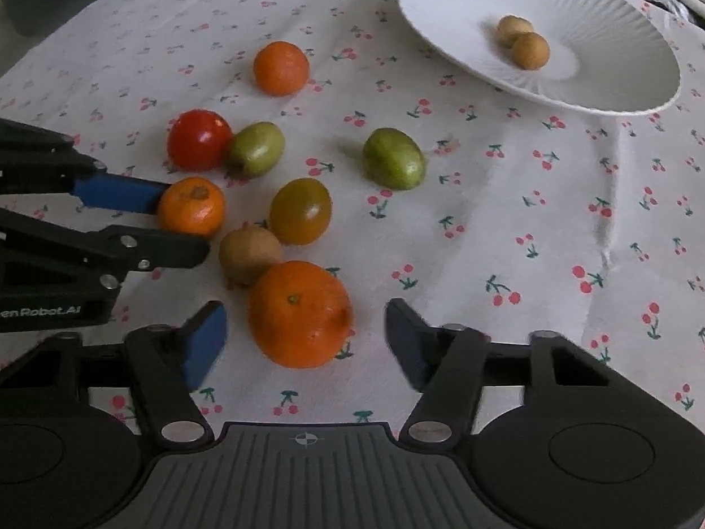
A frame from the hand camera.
> More than 10 cm wide: is that true of the larger smooth orange at (x=299, y=312)? Answer in JSON.
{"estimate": false}
> Please estimate how far the larger smooth orange at (x=299, y=312) lies from the cherry-print cloth at (x=616, y=235). I need it in centimeters. Answer in JSON.
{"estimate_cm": 16.8}
> Looking at this photo, what's the depth of the larger smooth orange at (x=299, y=312), in centimeters? Answer in JSON.
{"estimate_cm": 15.0}
